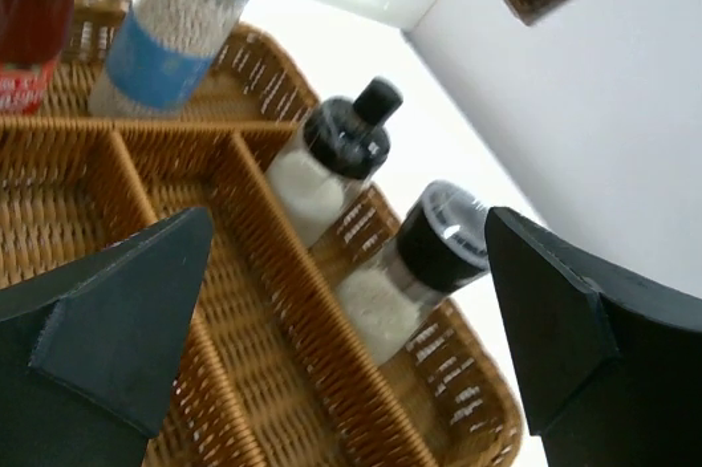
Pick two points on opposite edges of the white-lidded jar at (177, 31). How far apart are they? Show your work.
True size ≈ 5.5 cm
Opposite edges: (131, 9), (218, 51)
Size in the image = sqrt((218 - 131)^2 + (51 - 9)^2) = 97 px
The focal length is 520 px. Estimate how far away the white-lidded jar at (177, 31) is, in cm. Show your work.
Distance from the camera = focal length * true size / size in the image = 520 * 5.5 / 97 = 29.5 cm
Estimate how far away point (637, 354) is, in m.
0.066
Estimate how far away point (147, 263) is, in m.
0.108
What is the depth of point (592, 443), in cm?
8.0
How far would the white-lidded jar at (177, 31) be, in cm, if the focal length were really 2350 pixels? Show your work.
Distance from the camera = focal length * true size / size in the image = 2350 * 5.5 / 97 = 133.2 cm
